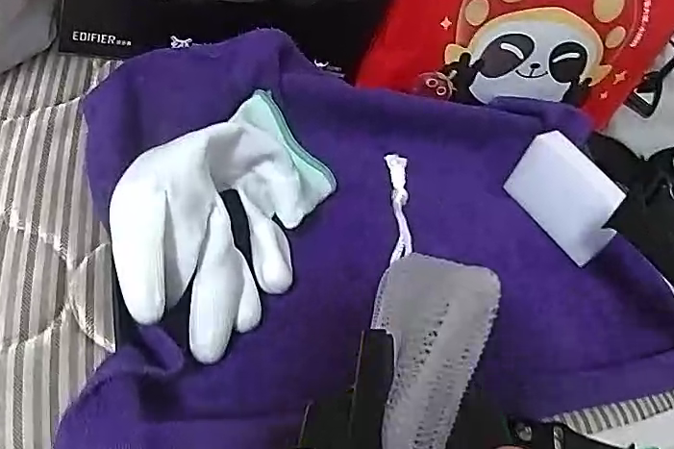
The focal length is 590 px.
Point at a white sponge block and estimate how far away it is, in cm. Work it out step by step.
Location: (554, 182)
Opposite edges: (525, 152), (611, 239)
Span in the image = sqrt((611 - 525)**2 + (239 - 152)**2) = 122 px
True span ~ 8.3 cm
Distance from the camera = focal length * true span / span in the image = 590 * 8.3 / 122 = 40.1 cm
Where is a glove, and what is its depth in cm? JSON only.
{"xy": [169, 225], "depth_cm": 22.0}
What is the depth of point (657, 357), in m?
0.312
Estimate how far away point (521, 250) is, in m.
0.378
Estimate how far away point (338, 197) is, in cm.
34.0
